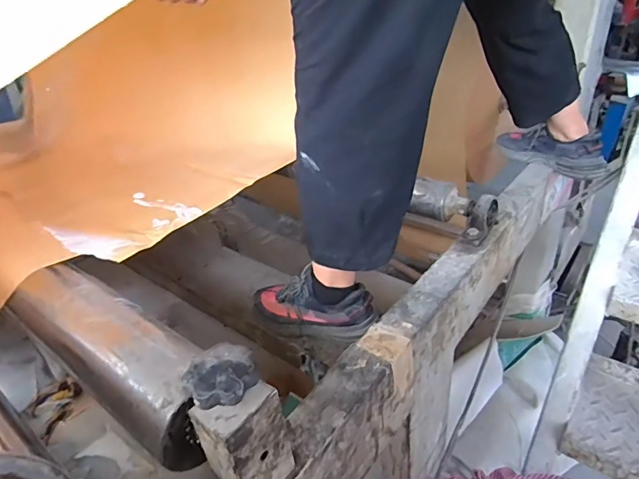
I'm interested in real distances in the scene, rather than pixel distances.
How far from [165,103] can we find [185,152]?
20.1cm

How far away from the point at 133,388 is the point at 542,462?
770mm

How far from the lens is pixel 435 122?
176.2cm

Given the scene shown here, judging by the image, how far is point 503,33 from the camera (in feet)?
2.383

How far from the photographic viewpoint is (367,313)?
0.793 m

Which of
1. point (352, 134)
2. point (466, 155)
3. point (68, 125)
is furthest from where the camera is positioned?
point (466, 155)

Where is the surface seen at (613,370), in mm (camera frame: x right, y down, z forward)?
(624, 277, 859)

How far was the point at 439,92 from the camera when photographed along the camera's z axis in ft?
5.426

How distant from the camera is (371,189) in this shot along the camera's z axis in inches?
23.79

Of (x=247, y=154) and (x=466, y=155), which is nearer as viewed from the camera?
(x=247, y=154)

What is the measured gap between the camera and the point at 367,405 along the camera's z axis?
53.6 centimetres

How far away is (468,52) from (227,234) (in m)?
1.477

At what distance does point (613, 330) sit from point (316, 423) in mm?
1525

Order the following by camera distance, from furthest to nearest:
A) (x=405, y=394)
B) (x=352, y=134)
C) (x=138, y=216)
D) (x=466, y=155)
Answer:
(x=466, y=155) > (x=138, y=216) > (x=405, y=394) > (x=352, y=134)

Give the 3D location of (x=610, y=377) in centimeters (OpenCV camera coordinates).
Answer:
(61.5, 29.2, 85.7)

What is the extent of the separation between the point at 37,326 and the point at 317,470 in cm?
42.8

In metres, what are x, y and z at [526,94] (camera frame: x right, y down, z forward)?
(0.408, -0.286, 0.815)

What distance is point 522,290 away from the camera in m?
1.313

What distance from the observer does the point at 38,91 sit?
1167mm

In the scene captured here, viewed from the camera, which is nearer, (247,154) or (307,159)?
(307,159)

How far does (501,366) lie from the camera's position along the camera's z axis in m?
1.146

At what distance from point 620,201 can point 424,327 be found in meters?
0.534

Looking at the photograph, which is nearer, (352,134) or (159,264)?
(352,134)
